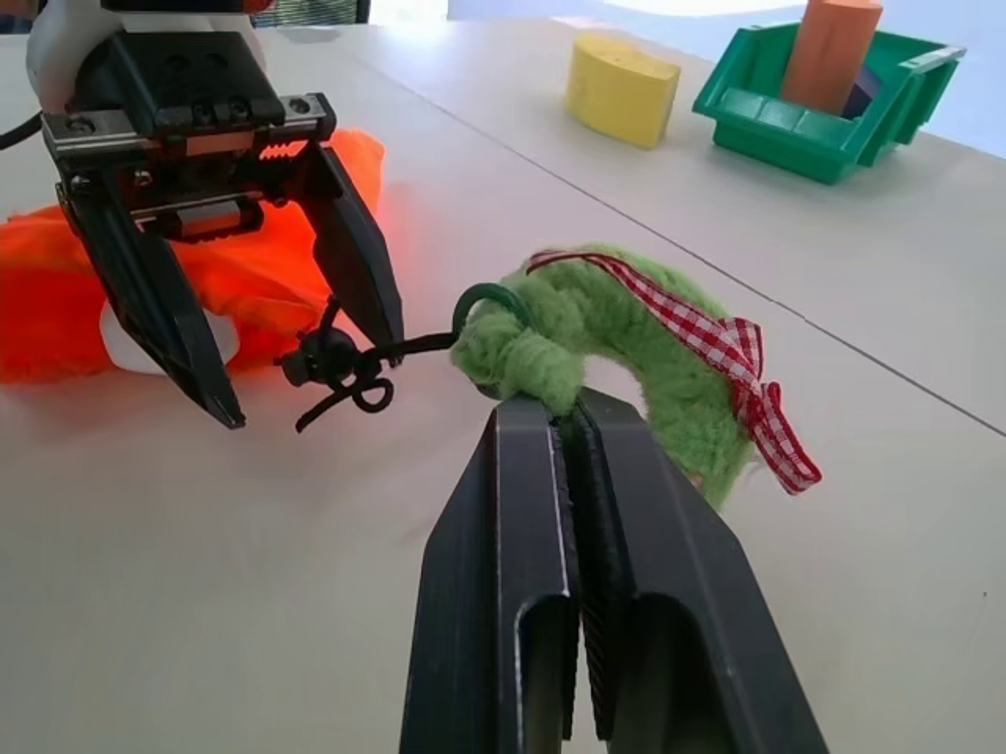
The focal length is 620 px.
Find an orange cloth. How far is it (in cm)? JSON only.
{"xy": [55, 299], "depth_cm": 20.0}
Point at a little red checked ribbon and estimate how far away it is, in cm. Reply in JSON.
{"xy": [741, 369], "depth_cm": 10.9}
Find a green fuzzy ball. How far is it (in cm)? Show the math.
Position in the image: (679, 384)
Edges: (503, 293), (798, 440)
Size in pixels = sqrt((798 - 503)^2 + (440 - 293)^2) = 330 px
Real size ≈ 5.8 cm
Distance from the camera = focal length * real size / size in pixels = 620 * 5.8 / 330 = 10.9 cm
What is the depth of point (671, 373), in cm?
11.6
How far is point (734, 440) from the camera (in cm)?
11.1
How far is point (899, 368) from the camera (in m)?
0.267
